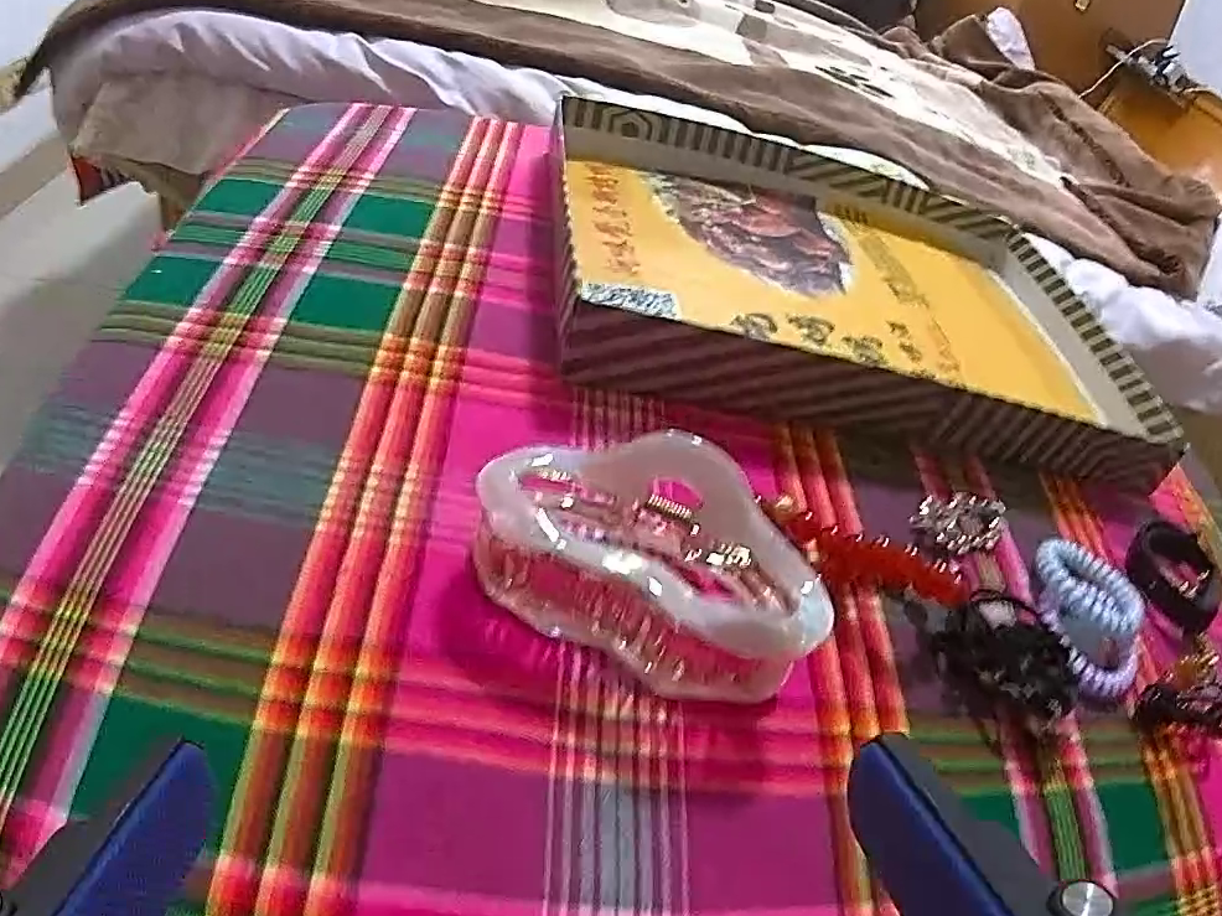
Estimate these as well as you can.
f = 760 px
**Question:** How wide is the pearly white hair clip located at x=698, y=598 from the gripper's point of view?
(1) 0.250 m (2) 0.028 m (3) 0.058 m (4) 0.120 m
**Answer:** (3)

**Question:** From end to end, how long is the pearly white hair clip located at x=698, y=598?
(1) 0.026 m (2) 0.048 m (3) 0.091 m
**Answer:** (3)

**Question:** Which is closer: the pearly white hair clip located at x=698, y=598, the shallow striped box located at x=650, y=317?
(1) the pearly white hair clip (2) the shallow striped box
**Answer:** (1)

